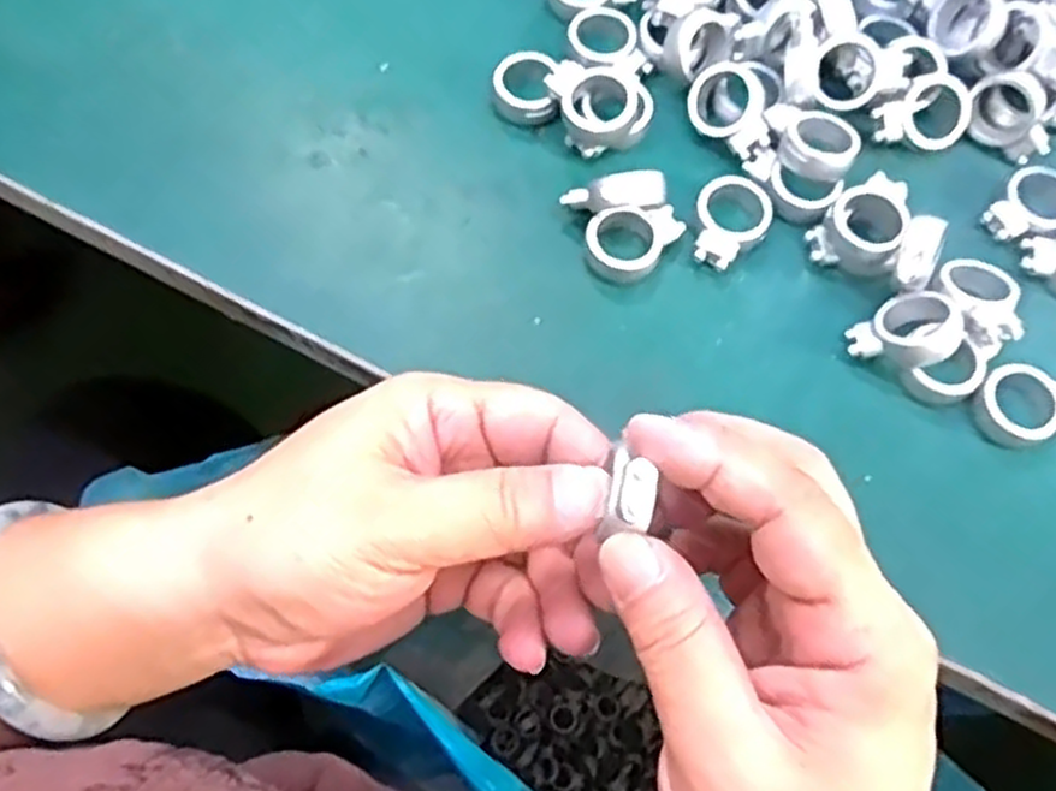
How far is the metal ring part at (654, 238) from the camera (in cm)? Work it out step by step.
Edges: (585, 229), (686, 229)
Physical span ~ 3.4 cm
Span in pixels = 686 - 585 = 101 px
Focal length ~ 920 px
Distance from the camera = focal length * physical span / span in pixels = 920 * 3.4 / 101 = 31.0 cm
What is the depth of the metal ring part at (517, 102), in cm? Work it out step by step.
Edges: (524, 50), (524, 126)
Physical span ~ 2.7 cm
Span in pixels = 126 - 50 = 76 px
Distance from the camera = focal length * physical span / span in pixels = 920 * 2.7 / 76 = 32.7 cm
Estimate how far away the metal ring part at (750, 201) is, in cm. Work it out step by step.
Edges: (726, 174), (726, 270)
Physical span ~ 3.3 cm
Span in pixels = 270 - 174 = 96 px
Distance from the camera = focal length * physical span / span in pixels = 920 * 3.3 / 96 = 31.6 cm
